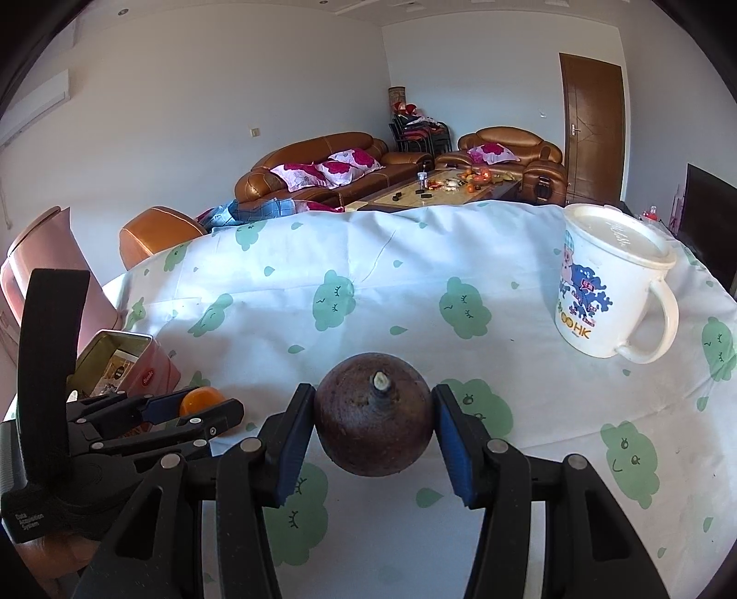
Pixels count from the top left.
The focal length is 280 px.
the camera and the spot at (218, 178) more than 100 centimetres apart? yes
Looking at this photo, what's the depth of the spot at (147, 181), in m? around 1.559 metres
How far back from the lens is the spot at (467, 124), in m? around 3.107 metres
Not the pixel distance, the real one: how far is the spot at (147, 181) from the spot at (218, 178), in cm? around 69.7 centimetres
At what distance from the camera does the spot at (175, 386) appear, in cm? around 21.1 centimetres
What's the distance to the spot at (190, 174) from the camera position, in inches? around 73.2 inches
